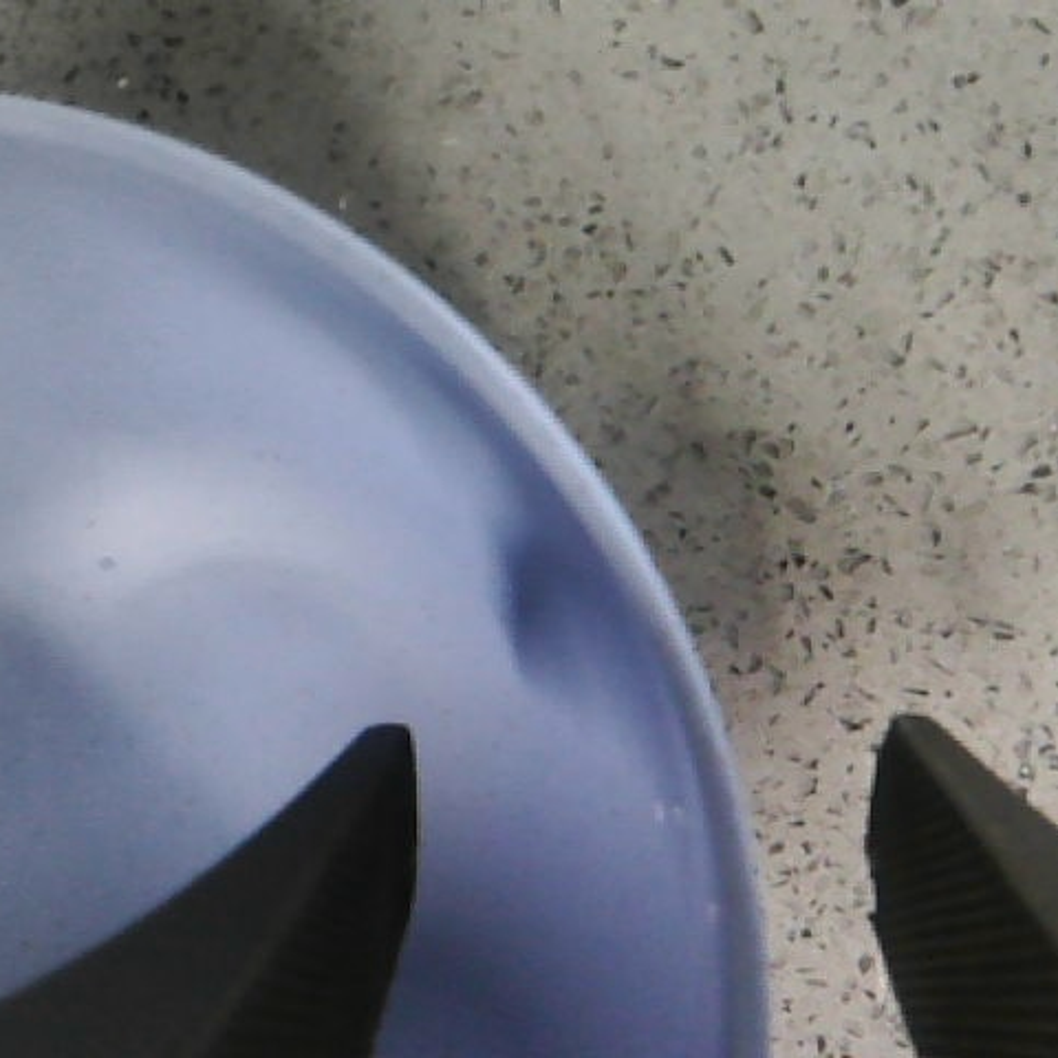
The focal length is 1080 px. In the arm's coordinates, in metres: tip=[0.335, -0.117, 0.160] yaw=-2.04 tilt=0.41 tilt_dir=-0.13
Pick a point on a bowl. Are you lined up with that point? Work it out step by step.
Bowl: pixel (210, 549)
Spot straight below the gripper: (668, 792)
Error right in the picture ~ -0.070 m
Error up in the picture ~ 0.028 m
Picture right, in the arm's axes = (cos(yaw), sin(yaw)) = (cos(-2.04), sin(-2.04)) = (-0.452, -0.892)
Picture up, in the arm's axes = (-sin(yaw), cos(yaw)) = (0.892, -0.452)
Move = error right * picture right + error up * picture up = -0.070 * (-0.452, -0.892) + 0.028 * (0.892, -0.452) = (0.057, 0.050) m
Target = tip + move = (0.335, -0.117) + (0.057, 0.050) = (0.392, -0.067) m
Length of the move = sqrt(0.057**2 + 0.050**2) = 0.076 m
Lined up (within 0.02 m)? 0.076 >= 0.02, so no
